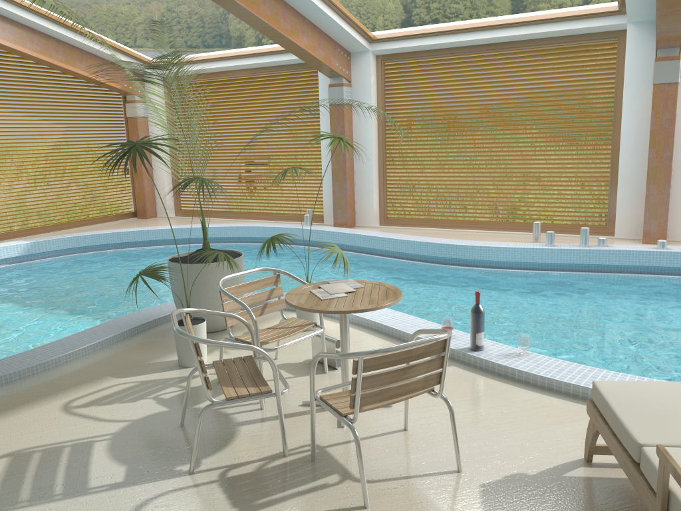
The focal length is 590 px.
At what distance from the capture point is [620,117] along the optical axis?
8685 millimetres

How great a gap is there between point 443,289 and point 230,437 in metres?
4.44

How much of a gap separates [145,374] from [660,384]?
10.8 ft

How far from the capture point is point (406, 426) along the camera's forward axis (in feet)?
10.9

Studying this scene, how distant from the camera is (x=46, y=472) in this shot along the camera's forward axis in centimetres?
304

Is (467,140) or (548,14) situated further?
(467,140)

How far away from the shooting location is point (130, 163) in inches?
517

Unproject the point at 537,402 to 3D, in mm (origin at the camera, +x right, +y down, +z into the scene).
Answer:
(1210, 903, 3631)

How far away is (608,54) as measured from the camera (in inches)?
348

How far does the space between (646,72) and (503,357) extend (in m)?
6.09

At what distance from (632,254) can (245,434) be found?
617 centimetres

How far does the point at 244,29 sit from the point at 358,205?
30.6 ft

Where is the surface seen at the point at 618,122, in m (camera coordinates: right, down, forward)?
(4.11, -1.97, 8.71)

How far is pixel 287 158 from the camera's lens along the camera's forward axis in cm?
1185

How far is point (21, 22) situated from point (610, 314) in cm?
1028

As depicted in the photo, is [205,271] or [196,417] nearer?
[196,417]

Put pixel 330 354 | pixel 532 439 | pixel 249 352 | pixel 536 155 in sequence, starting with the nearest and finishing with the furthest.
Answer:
pixel 330 354, pixel 532 439, pixel 249 352, pixel 536 155

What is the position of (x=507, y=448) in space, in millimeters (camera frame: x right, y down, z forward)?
(880, 1018, 3117)

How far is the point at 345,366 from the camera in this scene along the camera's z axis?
11.8ft

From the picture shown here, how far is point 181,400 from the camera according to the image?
3.83 metres

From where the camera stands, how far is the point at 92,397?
12.8 ft

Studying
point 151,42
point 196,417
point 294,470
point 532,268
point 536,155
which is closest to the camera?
point 294,470
